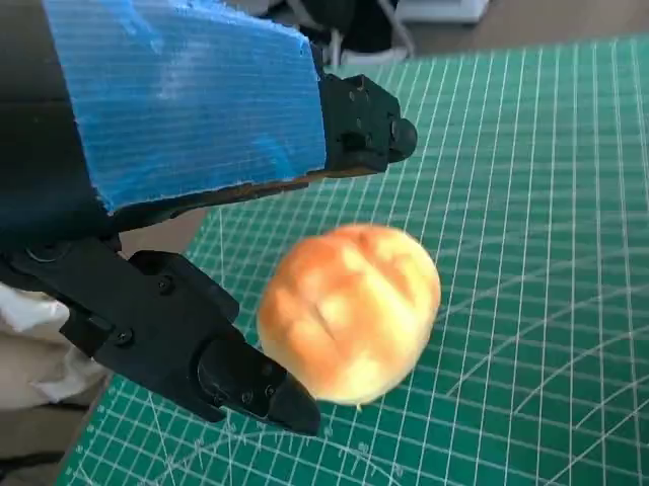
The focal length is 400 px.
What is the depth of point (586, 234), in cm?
17.9
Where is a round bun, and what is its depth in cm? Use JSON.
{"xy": [350, 313], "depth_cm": 14.1}
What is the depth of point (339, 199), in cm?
24.0
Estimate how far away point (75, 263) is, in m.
0.068
